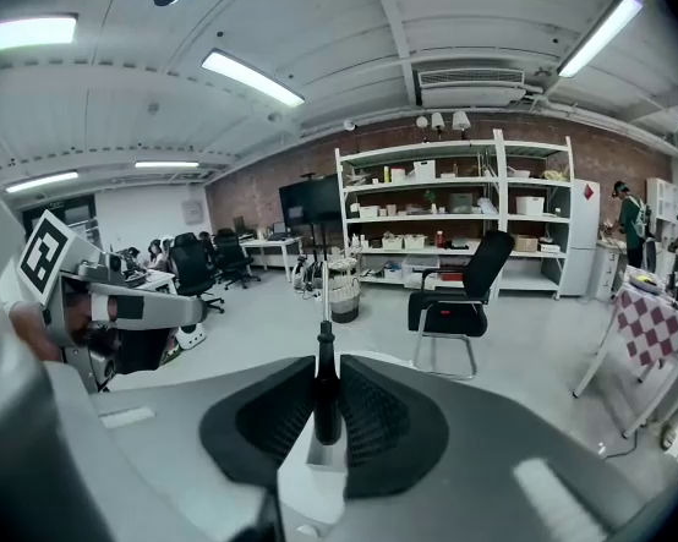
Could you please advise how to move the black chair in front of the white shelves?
Please hold it firmly by its frame or armrests and lift it gently, so its metal legs don't scrape the floor.

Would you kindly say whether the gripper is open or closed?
The gripper is nearly closed, with its fingers brought together around a slim black object.

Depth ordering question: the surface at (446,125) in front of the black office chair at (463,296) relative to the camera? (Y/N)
N

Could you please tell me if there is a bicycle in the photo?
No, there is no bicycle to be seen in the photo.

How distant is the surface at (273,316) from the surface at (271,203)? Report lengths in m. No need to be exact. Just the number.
2.6

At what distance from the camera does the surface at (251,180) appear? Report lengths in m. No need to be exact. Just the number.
3.8

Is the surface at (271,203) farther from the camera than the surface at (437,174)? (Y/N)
Y

